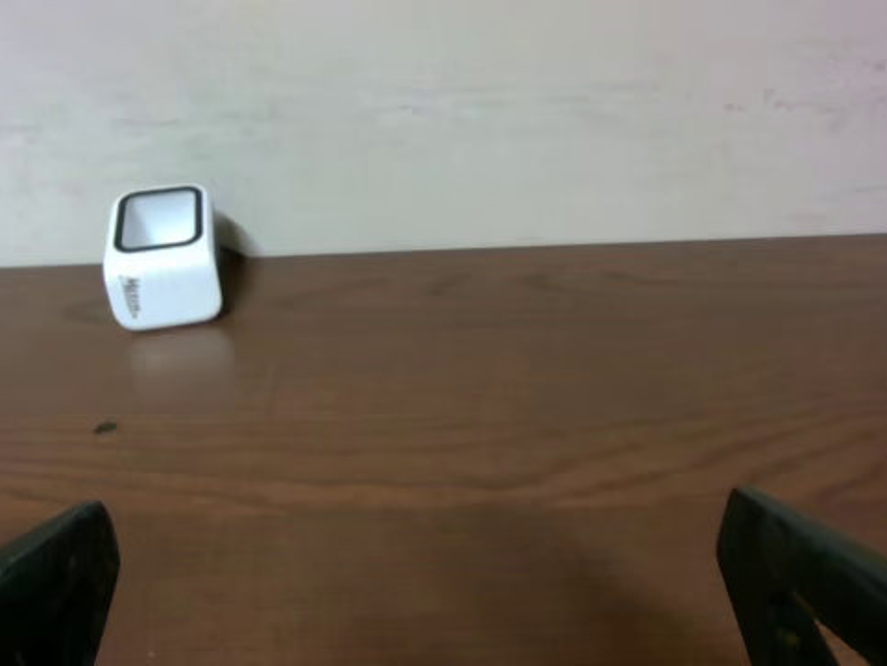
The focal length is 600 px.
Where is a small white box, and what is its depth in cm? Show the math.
Location: (163, 250)
Edges: (104, 265), (216, 250)
Size in the image = √((216 − 104)² + (265 − 250)²) = 113 px
Real size ≈ 8.6 cm
Distance from the camera = focal length × real size ÷ size in the image = 600 × 8.6 ÷ 113 = 45.7 cm
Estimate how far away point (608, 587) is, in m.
0.271
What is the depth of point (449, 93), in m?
0.527
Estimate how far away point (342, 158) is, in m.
0.560
